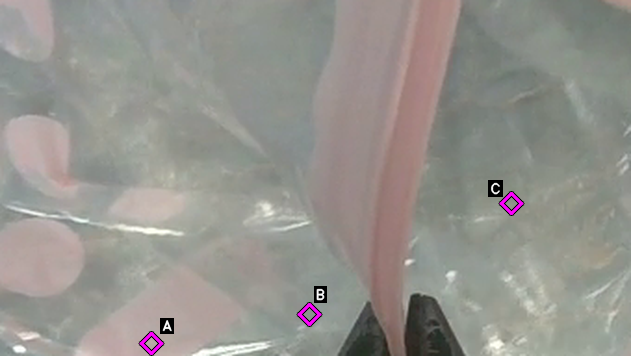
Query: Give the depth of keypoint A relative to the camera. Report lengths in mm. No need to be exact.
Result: 311 mm
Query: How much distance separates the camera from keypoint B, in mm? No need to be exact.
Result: 310 mm
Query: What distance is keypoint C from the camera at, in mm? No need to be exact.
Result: 310 mm
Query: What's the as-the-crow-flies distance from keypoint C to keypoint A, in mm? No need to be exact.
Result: 149 mm
